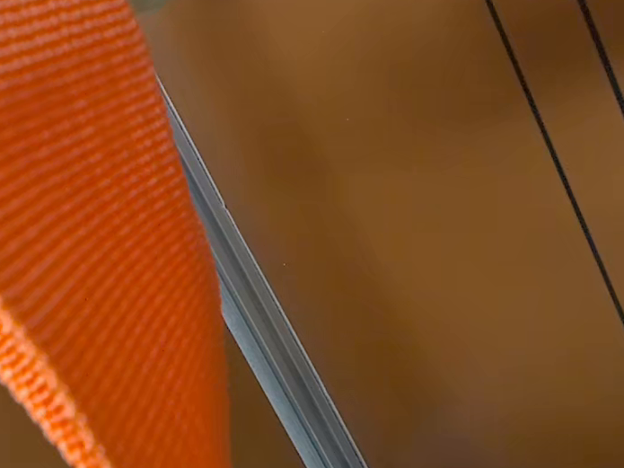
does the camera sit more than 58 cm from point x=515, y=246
no
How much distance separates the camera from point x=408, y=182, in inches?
15.5 in
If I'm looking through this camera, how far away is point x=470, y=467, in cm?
51.9 cm
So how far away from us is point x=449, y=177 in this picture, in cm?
37.3 cm
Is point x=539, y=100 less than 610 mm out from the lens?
yes
